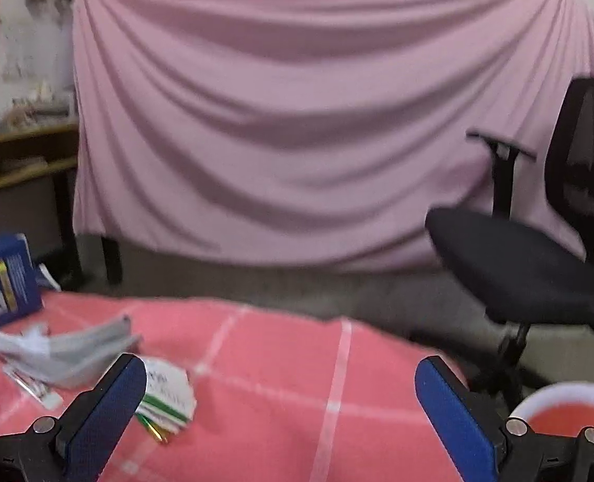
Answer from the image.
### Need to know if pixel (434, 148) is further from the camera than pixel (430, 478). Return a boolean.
true

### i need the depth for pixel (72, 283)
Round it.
122 cm

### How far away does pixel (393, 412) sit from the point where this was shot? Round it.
19 cm

